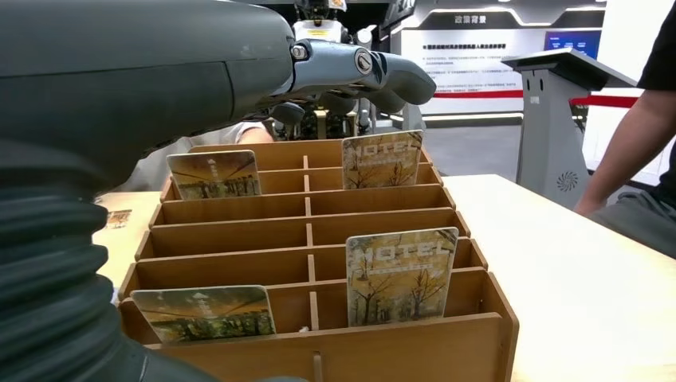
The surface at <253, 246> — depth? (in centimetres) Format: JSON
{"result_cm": 18.8}
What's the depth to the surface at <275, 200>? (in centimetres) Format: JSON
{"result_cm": 20.1}
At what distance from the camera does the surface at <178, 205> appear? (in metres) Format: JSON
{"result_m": 0.198}
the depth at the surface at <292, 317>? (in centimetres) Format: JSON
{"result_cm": 15.7}
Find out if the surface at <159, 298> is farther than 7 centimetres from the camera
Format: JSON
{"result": true}
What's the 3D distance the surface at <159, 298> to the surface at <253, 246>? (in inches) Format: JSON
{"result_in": 2.8}
